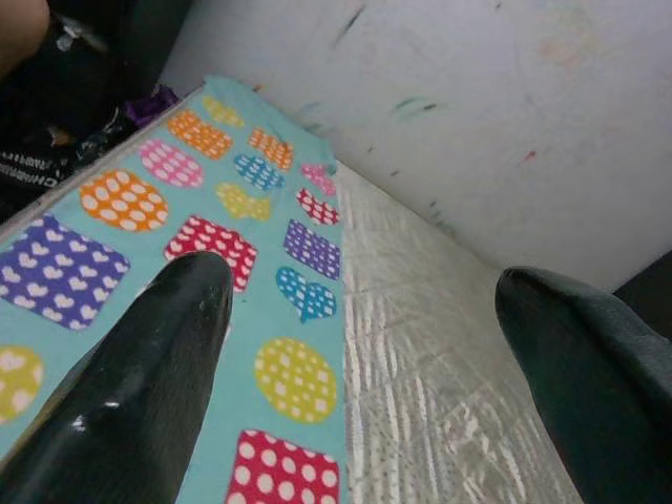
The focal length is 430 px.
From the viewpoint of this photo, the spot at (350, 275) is 0.890 meters away.
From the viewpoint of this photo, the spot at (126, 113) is 1.049 meters away.
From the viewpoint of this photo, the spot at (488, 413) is 0.834 meters away.
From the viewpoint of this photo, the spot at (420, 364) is 0.809 meters away.
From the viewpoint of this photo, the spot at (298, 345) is 0.641 meters away.
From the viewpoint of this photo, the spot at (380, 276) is 0.973 meters away.
